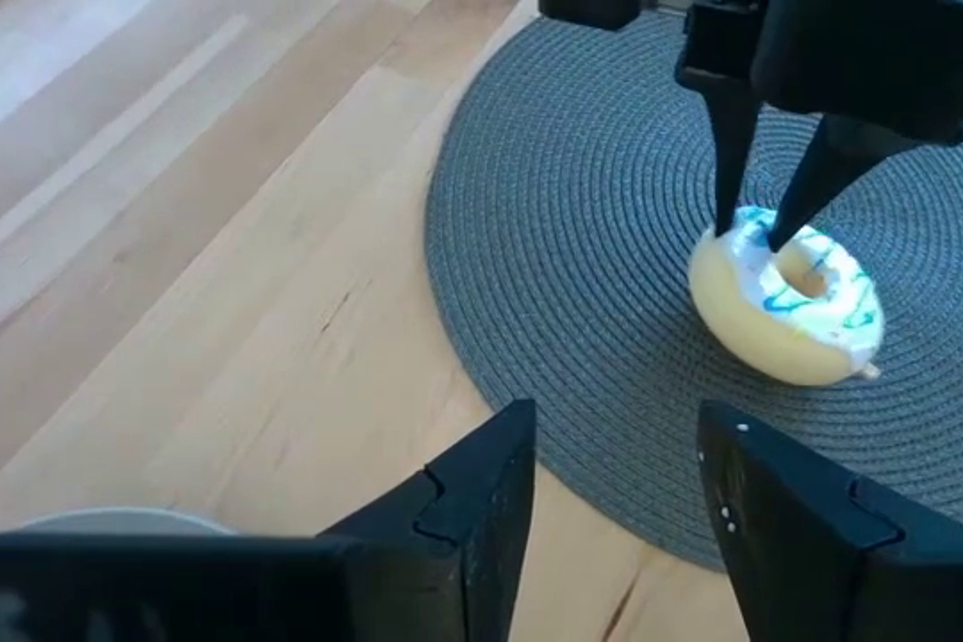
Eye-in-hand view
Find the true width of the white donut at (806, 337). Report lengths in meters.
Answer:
0.083 meters
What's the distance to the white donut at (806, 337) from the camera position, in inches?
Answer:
9.0 inches
